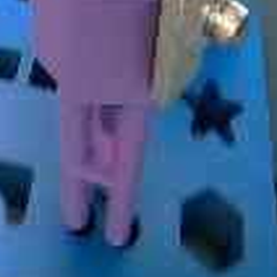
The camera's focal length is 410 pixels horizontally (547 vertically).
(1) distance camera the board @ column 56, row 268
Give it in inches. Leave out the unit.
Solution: 9.3
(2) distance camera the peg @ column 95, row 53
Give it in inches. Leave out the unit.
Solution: 5.5
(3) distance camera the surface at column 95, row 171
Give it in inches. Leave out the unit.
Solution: 8.0
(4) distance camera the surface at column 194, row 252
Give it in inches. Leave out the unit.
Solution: 12.1
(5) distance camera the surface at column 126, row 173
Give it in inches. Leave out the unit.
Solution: 7.7
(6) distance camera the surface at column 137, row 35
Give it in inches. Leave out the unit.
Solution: 5.3
